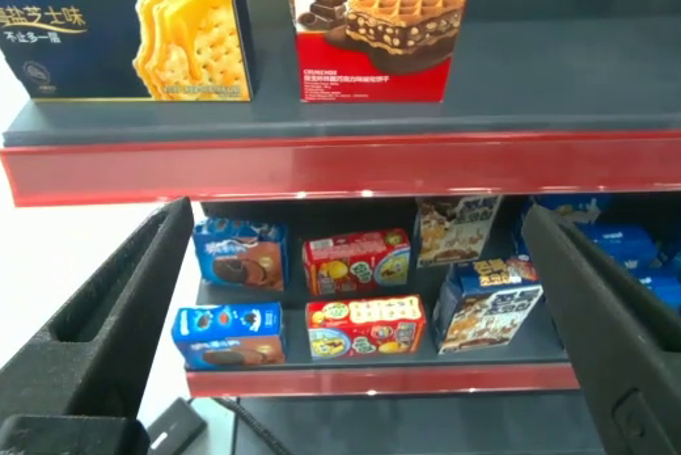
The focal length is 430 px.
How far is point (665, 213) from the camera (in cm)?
62.2
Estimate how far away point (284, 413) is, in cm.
94.7
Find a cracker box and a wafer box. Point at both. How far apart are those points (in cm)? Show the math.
Cracker box: pixel (115, 50), depth ≈ 26.7 cm
Wafer box: pixel (373, 43), depth ≈ 25.5 cm
Offset in the image plane ≈ 16.0 cm
Depth offset = 26.7 − 25.5 = 1.2 cm
Straight-line distance = √(offset in the image plane² + depth offset²) = √(16.0² + 1.2²) = 16.0 cm
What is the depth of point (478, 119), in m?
0.276
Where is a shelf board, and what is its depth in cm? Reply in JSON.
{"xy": [595, 92], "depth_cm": 29.6}
